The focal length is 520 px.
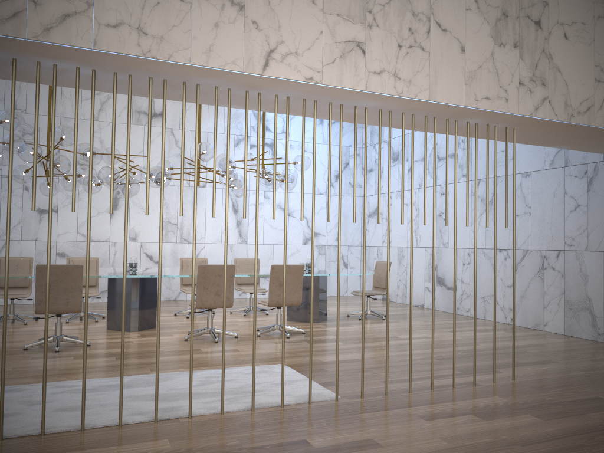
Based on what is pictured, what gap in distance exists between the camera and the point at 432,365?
466 centimetres

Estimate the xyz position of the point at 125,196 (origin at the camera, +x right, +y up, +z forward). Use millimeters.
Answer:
(-1229, 208, 3650)

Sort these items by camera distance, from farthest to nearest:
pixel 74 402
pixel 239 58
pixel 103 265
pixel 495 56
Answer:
1. pixel 103 265
2. pixel 495 56
3. pixel 74 402
4. pixel 239 58

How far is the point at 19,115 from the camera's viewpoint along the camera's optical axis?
22.7ft

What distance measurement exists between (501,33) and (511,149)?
4443 millimetres

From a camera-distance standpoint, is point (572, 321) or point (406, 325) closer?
point (572, 321)

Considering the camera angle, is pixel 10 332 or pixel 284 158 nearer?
pixel 10 332

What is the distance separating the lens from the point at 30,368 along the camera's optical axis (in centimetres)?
518

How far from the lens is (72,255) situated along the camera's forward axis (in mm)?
10584

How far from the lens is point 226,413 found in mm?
3930

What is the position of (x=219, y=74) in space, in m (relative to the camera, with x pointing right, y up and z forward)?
(-0.60, 1.10, 3.79)

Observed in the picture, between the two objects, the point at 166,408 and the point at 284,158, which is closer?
the point at 166,408

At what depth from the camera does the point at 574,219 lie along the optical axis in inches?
301

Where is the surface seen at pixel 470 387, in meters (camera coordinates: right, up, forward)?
(1.54, -1.47, 4.78)

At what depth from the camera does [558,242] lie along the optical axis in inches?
310

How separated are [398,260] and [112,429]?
8902mm

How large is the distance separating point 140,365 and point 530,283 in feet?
20.0

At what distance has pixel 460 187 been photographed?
391 inches

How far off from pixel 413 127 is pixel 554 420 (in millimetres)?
2599

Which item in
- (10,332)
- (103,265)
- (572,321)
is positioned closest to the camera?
(10,332)

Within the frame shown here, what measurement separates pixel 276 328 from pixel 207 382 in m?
2.72

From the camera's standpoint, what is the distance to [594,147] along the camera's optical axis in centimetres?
630

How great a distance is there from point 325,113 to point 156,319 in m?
4.46
